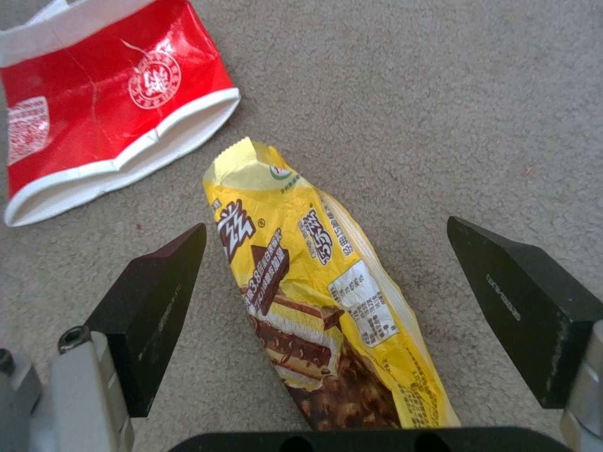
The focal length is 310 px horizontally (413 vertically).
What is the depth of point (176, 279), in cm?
10.3
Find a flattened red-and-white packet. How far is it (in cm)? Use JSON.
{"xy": [107, 112], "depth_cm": 21.4}
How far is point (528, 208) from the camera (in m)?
0.187
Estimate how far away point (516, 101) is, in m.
0.209
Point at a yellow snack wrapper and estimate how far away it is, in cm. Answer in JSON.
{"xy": [313, 295], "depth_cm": 16.6}
